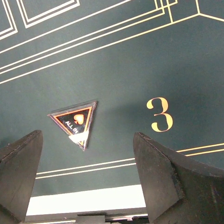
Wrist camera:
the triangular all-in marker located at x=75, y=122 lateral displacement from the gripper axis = 1.8 cm left
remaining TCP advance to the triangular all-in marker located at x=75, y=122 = 6.7 cm
